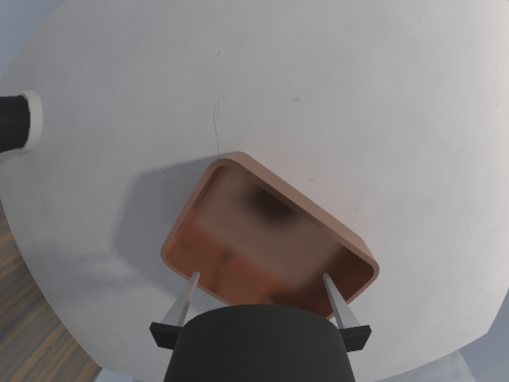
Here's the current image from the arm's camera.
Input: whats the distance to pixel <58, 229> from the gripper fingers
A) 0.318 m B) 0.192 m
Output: A
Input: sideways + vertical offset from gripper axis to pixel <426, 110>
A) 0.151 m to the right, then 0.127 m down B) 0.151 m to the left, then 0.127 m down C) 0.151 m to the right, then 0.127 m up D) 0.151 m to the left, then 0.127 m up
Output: C
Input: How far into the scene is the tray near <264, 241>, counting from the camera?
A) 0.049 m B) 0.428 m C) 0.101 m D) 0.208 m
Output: D
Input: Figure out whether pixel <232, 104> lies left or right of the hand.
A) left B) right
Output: A
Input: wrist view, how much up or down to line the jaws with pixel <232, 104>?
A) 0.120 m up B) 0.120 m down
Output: A
